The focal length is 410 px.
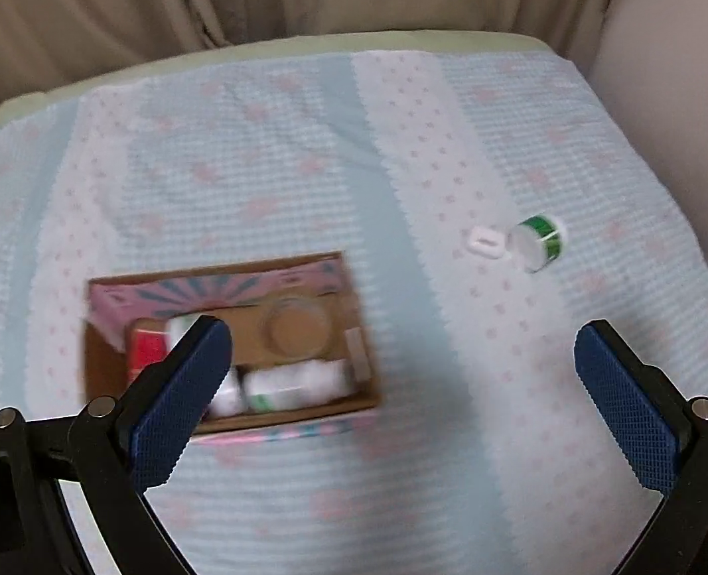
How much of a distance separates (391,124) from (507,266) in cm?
29.1

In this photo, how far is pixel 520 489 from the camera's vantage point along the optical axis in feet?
1.203

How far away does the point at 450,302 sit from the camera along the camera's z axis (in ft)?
1.525

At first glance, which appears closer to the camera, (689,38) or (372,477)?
(372,477)

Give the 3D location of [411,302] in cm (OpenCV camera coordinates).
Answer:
(6.5, 1.8, 46.5)

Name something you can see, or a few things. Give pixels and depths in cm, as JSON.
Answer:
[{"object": "bedspread", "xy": [286, 171], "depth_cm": 55.7}]

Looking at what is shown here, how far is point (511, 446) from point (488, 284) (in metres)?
0.195

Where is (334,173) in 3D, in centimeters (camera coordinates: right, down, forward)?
(-2.9, -15.8, 55.4)

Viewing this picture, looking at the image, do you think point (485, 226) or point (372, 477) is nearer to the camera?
point (372, 477)

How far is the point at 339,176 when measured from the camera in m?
0.550

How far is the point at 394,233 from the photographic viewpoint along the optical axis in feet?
1.659

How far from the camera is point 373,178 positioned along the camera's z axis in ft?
1.799

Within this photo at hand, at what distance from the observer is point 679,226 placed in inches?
20.34

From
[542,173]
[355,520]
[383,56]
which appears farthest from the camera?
[383,56]

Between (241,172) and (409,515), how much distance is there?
1.595ft

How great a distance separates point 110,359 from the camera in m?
0.434

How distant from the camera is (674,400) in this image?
66 mm

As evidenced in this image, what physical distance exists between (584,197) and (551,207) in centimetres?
6.9
